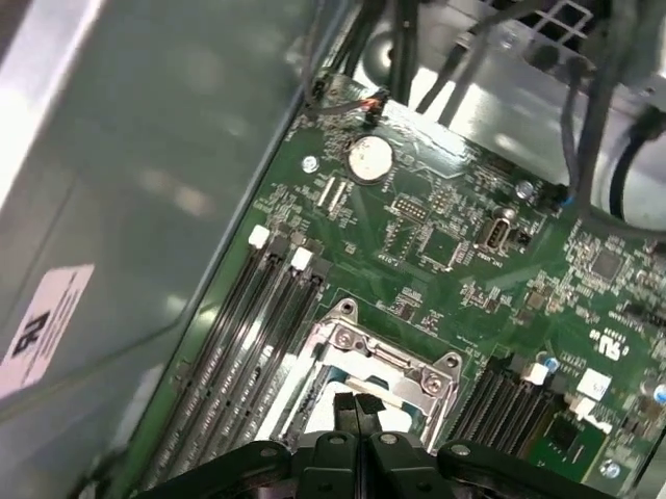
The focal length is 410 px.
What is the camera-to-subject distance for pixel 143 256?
0.381 feet

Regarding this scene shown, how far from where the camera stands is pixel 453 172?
193mm

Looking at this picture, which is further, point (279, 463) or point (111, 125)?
point (279, 463)

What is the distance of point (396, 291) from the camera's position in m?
0.195

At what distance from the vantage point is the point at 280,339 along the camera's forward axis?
19.5 centimetres

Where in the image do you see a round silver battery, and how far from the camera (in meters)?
(369, 157), 0.187 meters

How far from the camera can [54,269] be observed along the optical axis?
0.080m

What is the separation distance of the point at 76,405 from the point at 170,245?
5.5 centimetres

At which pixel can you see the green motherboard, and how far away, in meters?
[468, 260], 0.195 meters

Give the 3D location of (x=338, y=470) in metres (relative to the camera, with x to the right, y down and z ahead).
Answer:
(0.002, 0.049, 0.093)

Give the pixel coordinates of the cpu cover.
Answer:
(395, 359)

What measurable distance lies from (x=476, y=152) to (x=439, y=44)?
61 millimetres

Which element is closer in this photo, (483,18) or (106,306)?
(106,306)

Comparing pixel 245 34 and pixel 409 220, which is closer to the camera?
pixel 245 34

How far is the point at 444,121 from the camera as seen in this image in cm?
20.7

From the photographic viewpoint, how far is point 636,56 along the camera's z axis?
4.65 inches

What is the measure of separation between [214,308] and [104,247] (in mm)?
104

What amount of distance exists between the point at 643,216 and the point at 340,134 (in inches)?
6.25

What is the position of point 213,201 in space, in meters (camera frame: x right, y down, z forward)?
(-0.043, -0.019, 0.152)

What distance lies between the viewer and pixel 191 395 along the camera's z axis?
0.197 m
